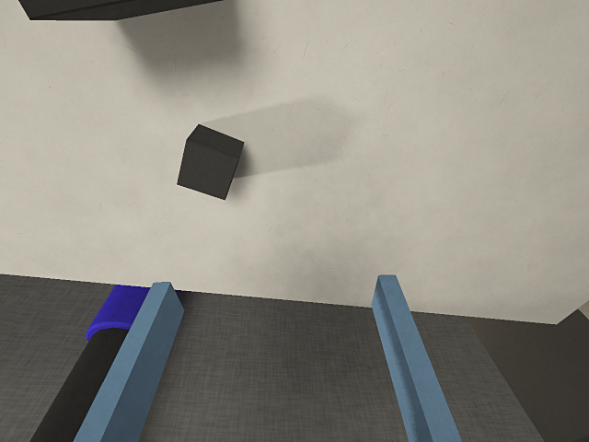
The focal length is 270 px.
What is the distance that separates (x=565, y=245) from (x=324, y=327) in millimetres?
378

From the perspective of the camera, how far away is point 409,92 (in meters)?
0.214

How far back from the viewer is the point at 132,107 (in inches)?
8.28

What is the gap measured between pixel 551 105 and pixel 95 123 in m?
0.376

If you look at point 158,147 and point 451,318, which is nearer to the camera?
point 158,147

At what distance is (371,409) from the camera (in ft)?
1.384

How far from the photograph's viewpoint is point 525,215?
29.4 centimetres

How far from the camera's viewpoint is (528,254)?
1.088 feet

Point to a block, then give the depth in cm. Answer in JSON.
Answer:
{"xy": [209, 161], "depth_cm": 19.9}

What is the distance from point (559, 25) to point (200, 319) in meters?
0.558

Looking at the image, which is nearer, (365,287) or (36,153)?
(36,153)

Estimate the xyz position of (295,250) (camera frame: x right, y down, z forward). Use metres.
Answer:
(0.002, 0.034, 0.309)

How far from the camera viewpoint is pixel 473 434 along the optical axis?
42.3 cm

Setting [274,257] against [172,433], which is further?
[172,433]

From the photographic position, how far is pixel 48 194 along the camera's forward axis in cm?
25.2

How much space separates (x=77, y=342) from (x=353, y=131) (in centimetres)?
49.8

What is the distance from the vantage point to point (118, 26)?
0.180 meters

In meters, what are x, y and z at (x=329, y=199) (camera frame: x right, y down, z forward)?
(0.035, -0.022, 0.270)
